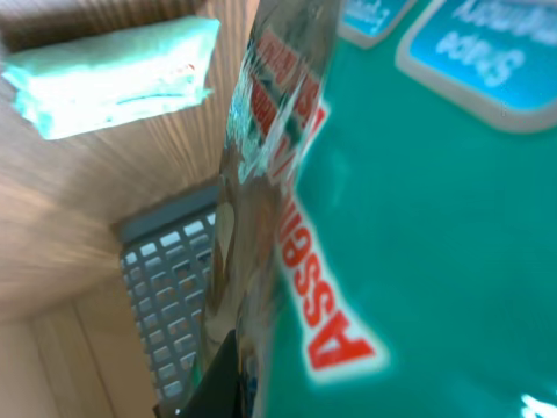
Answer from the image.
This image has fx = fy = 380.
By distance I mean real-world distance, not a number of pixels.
distance from point (146, 150) to point (196, 148): 6.3 centimetres
depth of point (146, 150): 36.5 centimetres
depth of point (102, 178): 37.5 centimetres
